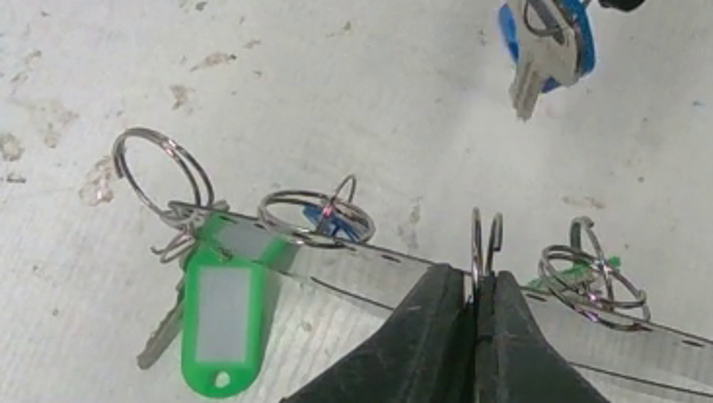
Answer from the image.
Say the depth of the surface at x=423, y=361. Tell me briefly.
Depth: 9.8 centimeters.
Depth to the surface at x=209, y=312, please. Tell me briefly.
The surface at x=209, y=312 sits about 26.8 centimeters away.
Estimate how far the surface at x=110, y=357 lies from the surface at x=417, y=191 in the physical scene. Tell me briefly.
Somewhere around 10.7 centimeters.
Estimate how far from the lens the surface at x=417, y=191 is. Tell me briefly.
Maybe 27.8 centimeters.
Give me the direct distance from the surface at x=597, y=168 to the surface at x=277, y=341. Tell me briefly.
Best guess: 11.7 centimeters.
distance from camera to the surface at x=110, y=357? Tell me briefly.
The surface at x=110, y=357 sits about 27.5 centimeters away.
